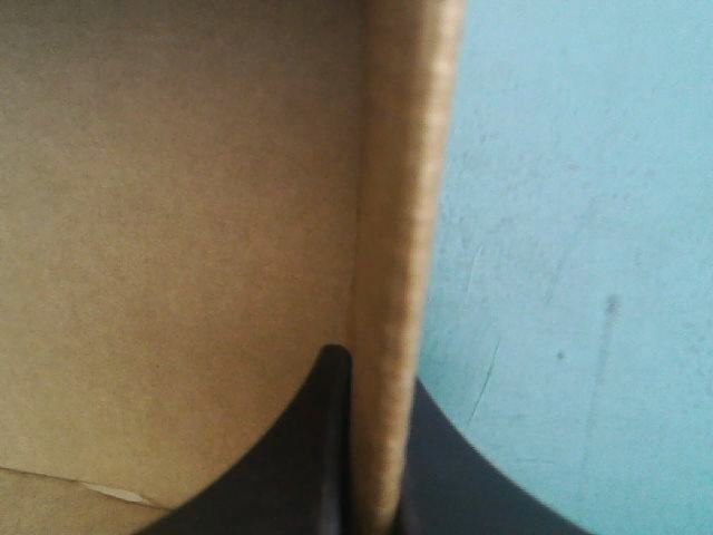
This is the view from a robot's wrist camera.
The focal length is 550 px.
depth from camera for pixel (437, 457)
78mm.
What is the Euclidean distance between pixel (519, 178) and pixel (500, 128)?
30mm.
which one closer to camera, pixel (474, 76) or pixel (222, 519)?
Pixel (222, 519).
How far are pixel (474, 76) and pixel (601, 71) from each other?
68mm.
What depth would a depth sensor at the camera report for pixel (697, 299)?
280mm.
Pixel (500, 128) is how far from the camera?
300mm.
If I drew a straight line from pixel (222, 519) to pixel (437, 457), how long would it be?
31mm.
